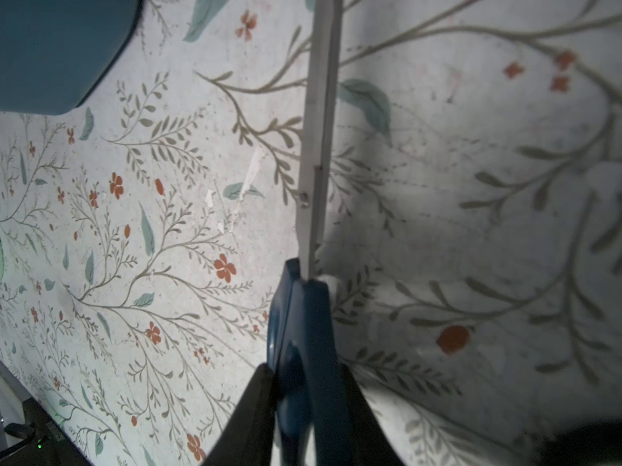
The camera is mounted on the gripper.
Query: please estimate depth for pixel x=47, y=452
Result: 29.6 cm
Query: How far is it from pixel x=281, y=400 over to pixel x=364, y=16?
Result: 11.9 cm
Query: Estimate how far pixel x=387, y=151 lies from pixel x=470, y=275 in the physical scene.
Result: 4.5 cm
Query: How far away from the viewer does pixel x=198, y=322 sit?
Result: 14.9 cm
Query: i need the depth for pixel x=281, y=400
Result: 8.4 cm
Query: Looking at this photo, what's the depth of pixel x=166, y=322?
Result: 16.5 cm
